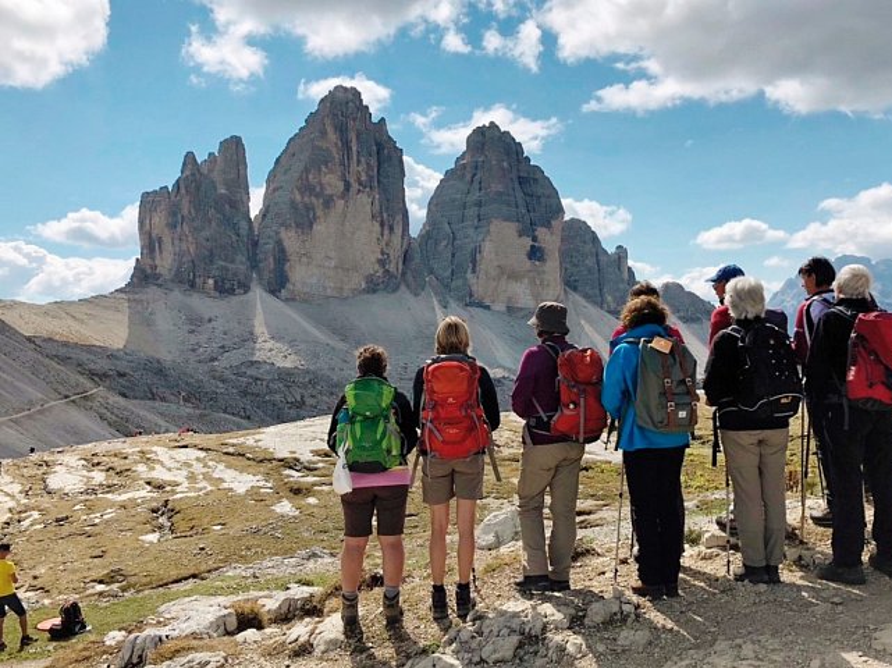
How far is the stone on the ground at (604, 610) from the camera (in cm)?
675.8
